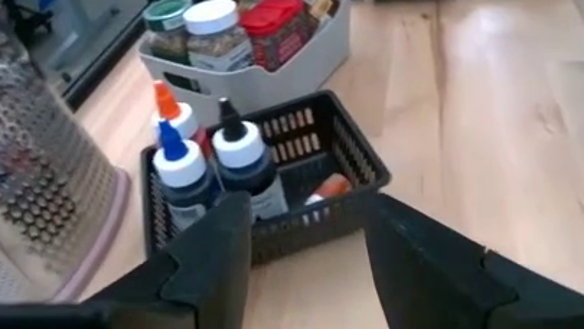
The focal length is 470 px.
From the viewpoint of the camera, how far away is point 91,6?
294.0 cm

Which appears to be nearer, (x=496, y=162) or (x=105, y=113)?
(x=496, y=162)

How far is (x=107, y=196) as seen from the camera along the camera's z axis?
379 mm

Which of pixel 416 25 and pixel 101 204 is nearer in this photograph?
pixel 101 204

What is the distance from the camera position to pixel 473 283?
6.6cm

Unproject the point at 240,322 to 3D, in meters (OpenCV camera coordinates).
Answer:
(-0.010, 0.031, 0.094)

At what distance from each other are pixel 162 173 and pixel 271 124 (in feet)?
0.40

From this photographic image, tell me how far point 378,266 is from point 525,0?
20.81 inches

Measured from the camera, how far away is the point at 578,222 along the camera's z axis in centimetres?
30.8

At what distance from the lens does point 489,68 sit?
44.2 cm

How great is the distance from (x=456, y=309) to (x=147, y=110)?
18.28 inches

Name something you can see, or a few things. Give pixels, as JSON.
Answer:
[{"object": "black mesh basket", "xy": [329, 166]}]

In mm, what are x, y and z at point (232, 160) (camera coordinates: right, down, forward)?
(-35, -2, 273)

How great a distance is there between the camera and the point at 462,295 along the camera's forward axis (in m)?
0.07

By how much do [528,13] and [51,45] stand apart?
111.44 inches

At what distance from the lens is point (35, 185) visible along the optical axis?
0.31 meters

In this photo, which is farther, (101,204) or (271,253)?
(101,204)

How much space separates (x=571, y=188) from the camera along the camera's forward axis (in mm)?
329
